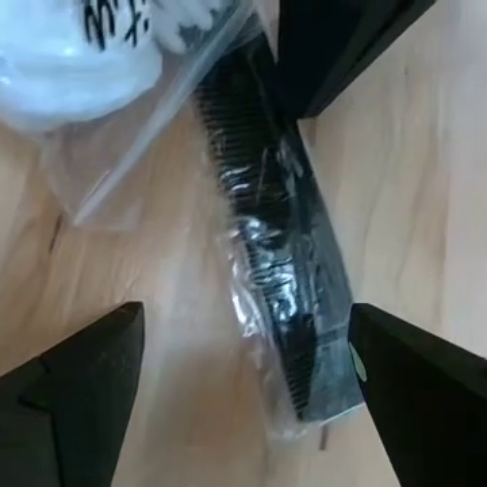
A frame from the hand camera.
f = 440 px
Tool tip moves 30 millimeters along its heading. Still short of the white packet at <73, 49> afterwards? True or false? Answer: False
Is the white packet at <73, 49> leftward or rightward of the gripper? Answer: Left!
Please estimate the fingertips' distance from the comb at <276, 300>. (in mm) Answer: That's about 18 millimeters.
